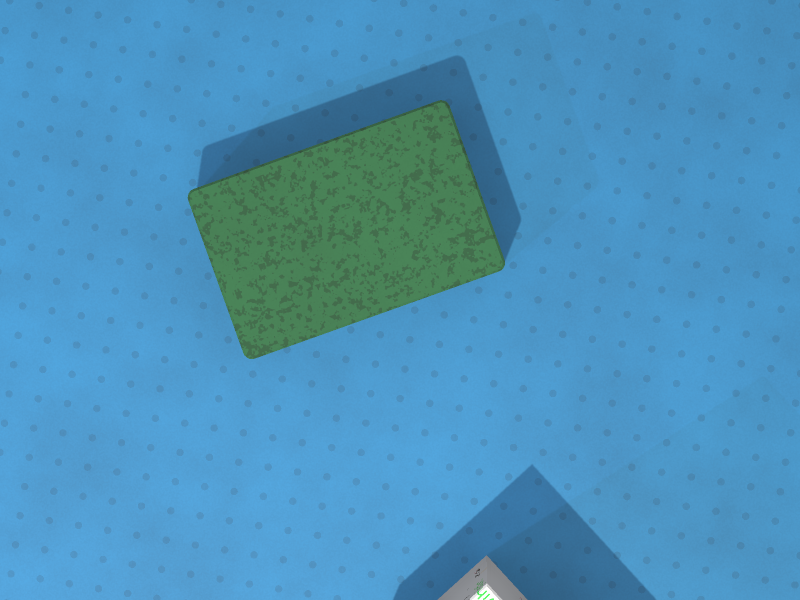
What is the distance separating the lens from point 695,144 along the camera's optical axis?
974 mm

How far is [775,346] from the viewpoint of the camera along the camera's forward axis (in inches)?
38.46

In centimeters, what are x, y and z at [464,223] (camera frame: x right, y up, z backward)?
(2.6, 3.0, -95.1)

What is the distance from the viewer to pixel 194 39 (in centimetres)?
97.9

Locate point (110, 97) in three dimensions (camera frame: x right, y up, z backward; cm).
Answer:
(-11.9, 8.3, -98.2)

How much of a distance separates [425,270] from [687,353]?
115 mm

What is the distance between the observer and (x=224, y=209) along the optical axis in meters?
0.95

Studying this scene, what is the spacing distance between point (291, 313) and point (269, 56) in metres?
0.11

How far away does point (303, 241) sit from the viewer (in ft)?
3.13

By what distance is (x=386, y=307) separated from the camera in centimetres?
95.4

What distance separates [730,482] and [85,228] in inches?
11.21

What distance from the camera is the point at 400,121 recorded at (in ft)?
3.12

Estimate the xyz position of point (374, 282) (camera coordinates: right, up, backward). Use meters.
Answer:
(-0.010, 0.007, -0.954)

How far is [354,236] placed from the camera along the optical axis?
95.3 centimetres

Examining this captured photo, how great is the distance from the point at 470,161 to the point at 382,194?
4.6cm

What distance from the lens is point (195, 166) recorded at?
982 mm

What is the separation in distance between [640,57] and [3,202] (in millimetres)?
268

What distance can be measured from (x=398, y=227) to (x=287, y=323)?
0.06 metres
